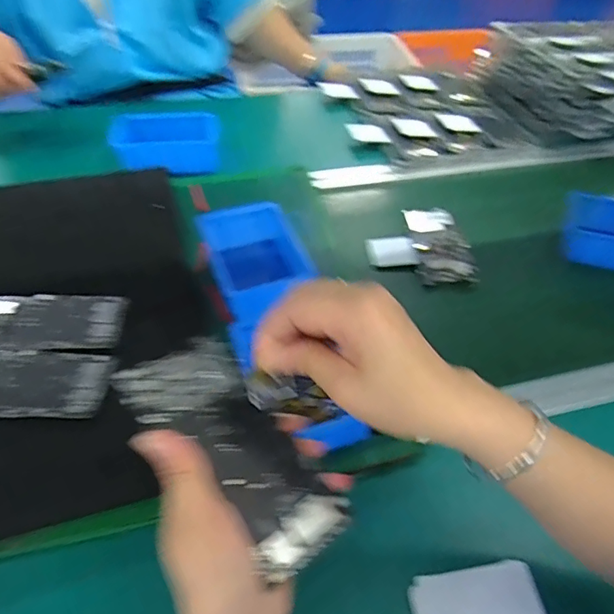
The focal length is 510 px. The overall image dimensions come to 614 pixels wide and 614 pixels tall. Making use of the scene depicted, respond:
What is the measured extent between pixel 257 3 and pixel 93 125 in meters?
0.45

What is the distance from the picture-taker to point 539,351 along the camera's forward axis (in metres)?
0.63

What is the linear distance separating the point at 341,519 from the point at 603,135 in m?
0.87

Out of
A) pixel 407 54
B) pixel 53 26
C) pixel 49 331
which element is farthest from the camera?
pixel 407 54

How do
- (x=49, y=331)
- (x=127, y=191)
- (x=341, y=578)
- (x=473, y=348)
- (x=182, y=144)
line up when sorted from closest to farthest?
(x=341, y=578) < (x=49, y=331) < (x=473, y=348) < (x=127, y=191) < (x=182, y=144)

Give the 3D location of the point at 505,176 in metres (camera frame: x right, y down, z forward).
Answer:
(0.327, -0.214, 0.814)

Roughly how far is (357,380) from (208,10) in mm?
1022

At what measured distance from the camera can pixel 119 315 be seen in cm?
57.2

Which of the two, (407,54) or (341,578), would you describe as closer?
(341,578)

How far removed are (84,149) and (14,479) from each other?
0.62m

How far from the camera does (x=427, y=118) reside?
0.94 meters

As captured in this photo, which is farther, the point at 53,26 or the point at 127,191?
the point at 53,26

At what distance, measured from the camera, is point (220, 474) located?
0.30 metres

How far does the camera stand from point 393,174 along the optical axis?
0.84 m

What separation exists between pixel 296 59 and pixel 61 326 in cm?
89.5

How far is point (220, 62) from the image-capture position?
3.724ft

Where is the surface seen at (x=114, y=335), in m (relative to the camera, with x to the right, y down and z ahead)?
(-0.198, 0.031, 0.547)

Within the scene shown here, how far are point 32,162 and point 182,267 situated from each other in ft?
1.40

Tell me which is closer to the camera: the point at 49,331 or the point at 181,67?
the point at 49,331

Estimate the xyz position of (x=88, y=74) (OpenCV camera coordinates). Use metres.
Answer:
(-0.389, -0.418, 0.984)

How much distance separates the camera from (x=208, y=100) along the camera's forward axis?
108.7 cm

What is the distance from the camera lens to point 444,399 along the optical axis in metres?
0.27

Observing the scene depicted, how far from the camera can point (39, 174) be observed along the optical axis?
0.86 metres
